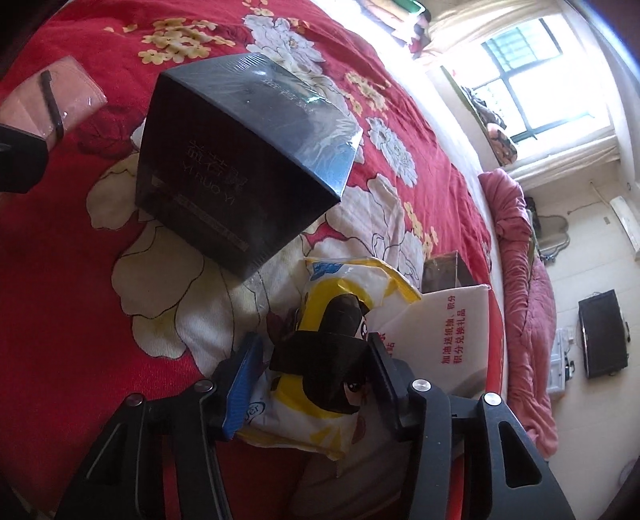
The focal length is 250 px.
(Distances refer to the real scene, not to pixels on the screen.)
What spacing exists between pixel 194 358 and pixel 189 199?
0.220 feet

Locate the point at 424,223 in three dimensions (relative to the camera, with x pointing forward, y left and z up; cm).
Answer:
(26.8, -12.9, 6.0)

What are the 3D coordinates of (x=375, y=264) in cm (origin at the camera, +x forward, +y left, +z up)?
(12.0, -3.0, 0.5)

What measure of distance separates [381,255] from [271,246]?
0.109m

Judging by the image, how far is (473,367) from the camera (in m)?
0.084

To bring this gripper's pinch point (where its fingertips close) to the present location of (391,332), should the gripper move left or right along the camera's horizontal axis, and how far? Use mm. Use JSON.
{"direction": "right", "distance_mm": 39}

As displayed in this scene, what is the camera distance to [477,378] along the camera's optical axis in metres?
0.081

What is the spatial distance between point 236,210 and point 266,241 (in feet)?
0.056

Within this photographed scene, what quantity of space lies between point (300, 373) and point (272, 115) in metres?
0.095

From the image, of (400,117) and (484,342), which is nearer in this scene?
(484,342)

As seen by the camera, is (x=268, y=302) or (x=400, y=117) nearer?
(x=268, y=302)

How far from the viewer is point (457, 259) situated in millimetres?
223

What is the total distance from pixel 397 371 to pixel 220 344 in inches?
3.02

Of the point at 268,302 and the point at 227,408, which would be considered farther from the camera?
the point at 268,302

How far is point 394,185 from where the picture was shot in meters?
0.233

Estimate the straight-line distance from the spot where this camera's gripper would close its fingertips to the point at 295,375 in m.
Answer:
0.036

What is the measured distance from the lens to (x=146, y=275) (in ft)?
0.293

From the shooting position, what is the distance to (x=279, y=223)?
8.4cm

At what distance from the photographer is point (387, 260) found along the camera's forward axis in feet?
0.609

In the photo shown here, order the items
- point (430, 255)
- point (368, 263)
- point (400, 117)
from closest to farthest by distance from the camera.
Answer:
1. point (368, 263)
2. point (430, 255)
3. point (400, 117)

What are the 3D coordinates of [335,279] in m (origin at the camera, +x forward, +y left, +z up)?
(0.112, -0.009, -0.003)

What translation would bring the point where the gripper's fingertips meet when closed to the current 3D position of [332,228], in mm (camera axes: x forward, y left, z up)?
(32, -10, 67)

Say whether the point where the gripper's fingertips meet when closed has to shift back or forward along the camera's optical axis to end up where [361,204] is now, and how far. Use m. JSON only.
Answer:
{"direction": "forward", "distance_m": 0.054}

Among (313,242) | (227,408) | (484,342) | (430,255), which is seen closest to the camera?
(227,408)

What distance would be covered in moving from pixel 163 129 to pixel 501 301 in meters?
0.835

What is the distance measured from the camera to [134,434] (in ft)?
0.148

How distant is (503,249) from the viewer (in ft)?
2.453
